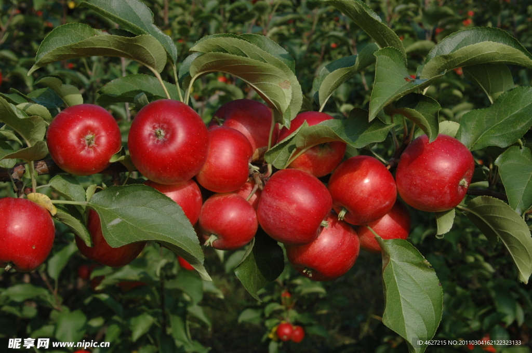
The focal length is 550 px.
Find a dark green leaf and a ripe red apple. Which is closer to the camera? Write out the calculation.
Dark green leaf: pixel (260, 263), depth ≈ 47.9 cm
Ripe red apple: pixel (168, 141), depth ≈ 41.1 cm
Depths: 41.1 < 47.9
Answer: ripe red apple
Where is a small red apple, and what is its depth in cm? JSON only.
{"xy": [435, 173], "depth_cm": 44.2}
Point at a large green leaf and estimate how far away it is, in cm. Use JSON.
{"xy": [97, 46], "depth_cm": 41.2}
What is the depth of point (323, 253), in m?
0.467
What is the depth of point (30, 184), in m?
0.457
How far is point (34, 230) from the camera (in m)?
0.421
